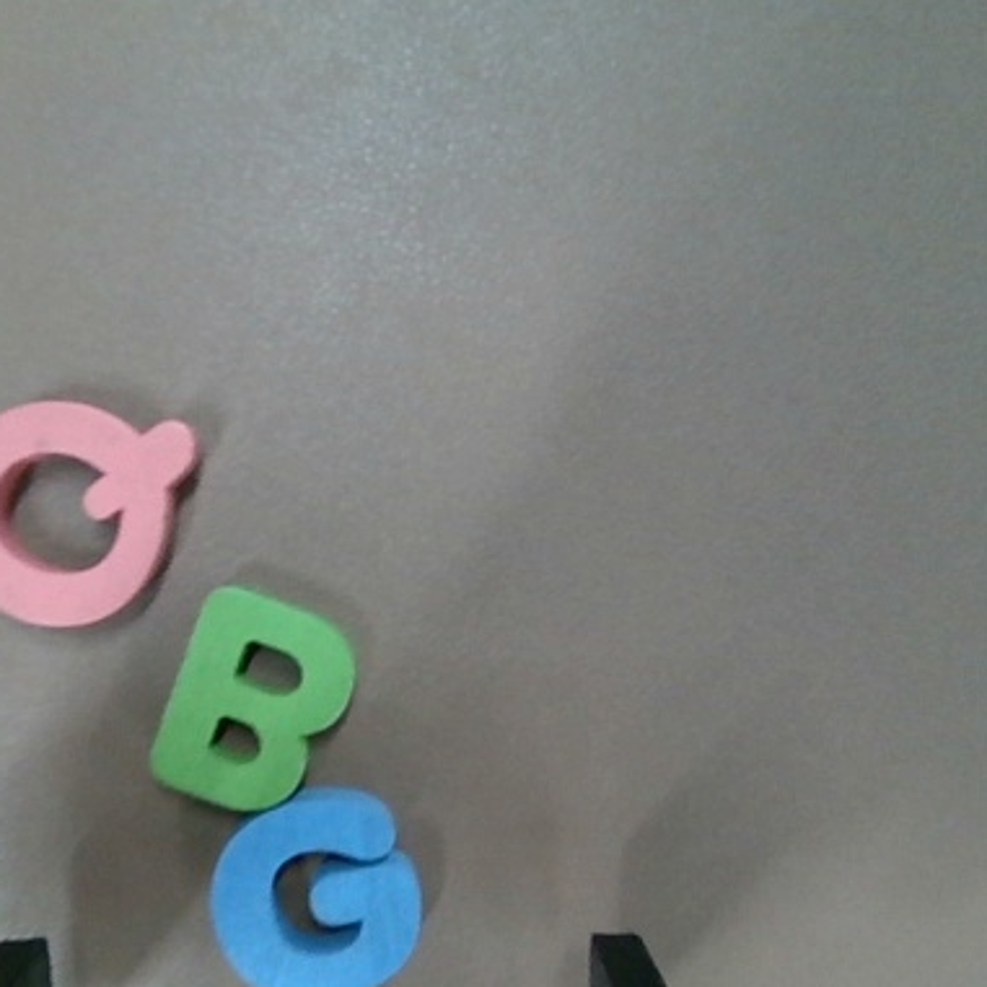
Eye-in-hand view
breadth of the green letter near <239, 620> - 0.022 m.
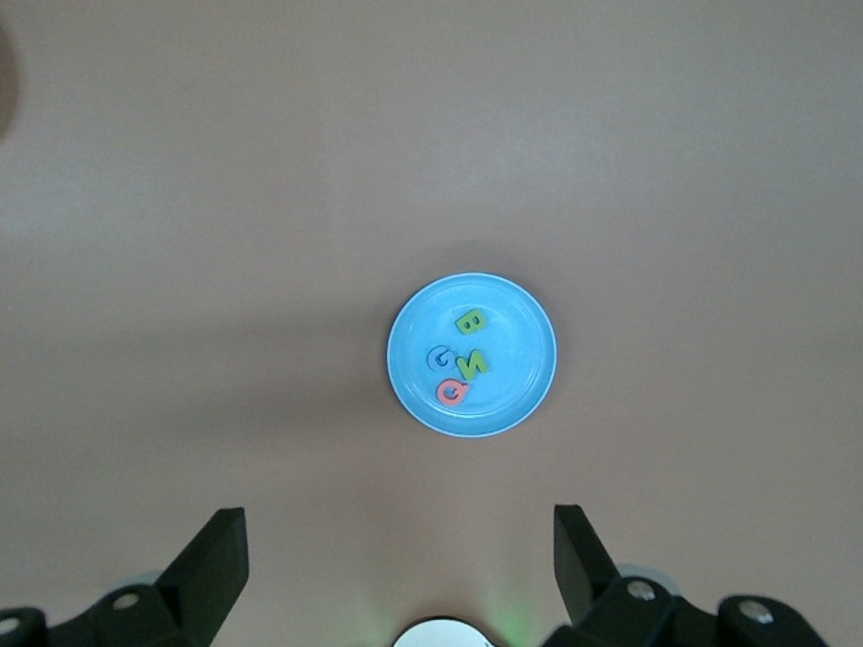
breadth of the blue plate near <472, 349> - 0.196 m.
